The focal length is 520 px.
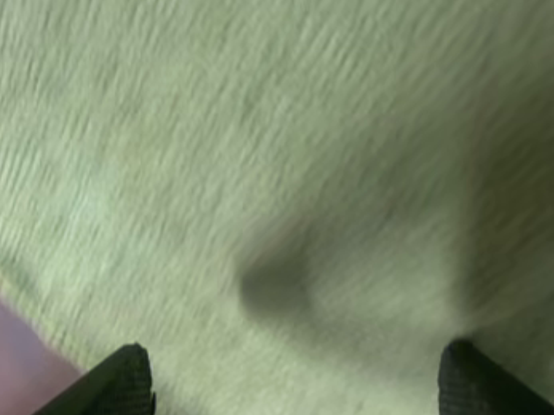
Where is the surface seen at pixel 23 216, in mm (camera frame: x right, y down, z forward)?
(-60, 2, 124)

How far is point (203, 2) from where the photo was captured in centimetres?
8.0

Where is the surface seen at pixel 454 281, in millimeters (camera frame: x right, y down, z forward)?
(31, 13, 89)

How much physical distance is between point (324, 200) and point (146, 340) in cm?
6.6

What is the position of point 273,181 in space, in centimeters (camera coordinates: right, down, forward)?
(0.0, -0.5, 9.3)

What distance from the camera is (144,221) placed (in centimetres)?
10.9

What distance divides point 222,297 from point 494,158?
0.207 feet

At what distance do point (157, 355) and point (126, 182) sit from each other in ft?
0.161

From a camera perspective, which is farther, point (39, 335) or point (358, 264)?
point (39, 335)

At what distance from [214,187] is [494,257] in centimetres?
5.1

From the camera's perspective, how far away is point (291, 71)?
0.081 m

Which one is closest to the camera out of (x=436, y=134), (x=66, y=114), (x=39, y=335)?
(x=436, y=134)

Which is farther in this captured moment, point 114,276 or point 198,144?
point 114,276

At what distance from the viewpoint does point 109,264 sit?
120 mm

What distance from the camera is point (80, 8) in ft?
0.292

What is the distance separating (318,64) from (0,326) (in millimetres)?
139

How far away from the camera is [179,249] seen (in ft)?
0.361

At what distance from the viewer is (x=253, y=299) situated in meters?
0.109

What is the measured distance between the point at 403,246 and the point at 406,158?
0.017 m

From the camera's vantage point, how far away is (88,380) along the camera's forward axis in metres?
0.078

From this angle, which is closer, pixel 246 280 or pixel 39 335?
pixel 246 280

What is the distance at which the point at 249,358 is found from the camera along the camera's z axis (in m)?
0.118

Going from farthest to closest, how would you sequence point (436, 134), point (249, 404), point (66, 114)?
1. point (249, 404)
2. point (66, 114)
3. point (436, 134)
